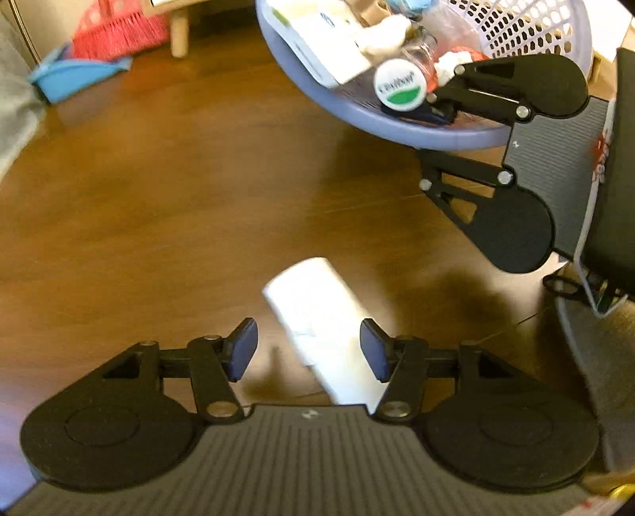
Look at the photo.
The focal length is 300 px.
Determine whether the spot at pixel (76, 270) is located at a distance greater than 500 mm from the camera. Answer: no
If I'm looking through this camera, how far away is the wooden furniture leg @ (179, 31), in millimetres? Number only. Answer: 361
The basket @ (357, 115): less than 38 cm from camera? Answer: yes
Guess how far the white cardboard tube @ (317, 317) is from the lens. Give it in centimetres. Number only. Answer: 17.3
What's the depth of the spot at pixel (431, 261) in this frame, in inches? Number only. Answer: 8.5
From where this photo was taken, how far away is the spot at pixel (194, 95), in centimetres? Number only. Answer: 33.1
